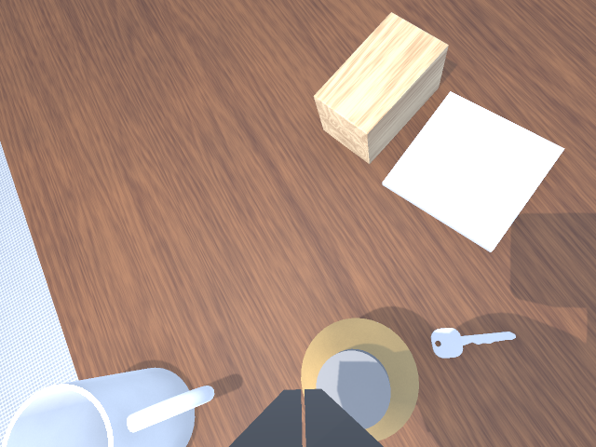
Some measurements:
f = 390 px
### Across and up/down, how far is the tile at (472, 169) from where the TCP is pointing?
Right: 127 mm and up: 82 mm

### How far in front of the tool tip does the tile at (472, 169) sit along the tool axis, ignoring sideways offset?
175 mm

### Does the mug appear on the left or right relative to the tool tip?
Left

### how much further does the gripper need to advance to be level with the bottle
40 mm

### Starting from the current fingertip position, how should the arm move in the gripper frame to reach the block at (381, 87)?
Right: 55 mm, up: 137 mm and forward: 159 mm

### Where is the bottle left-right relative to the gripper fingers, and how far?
Right: 25 mm

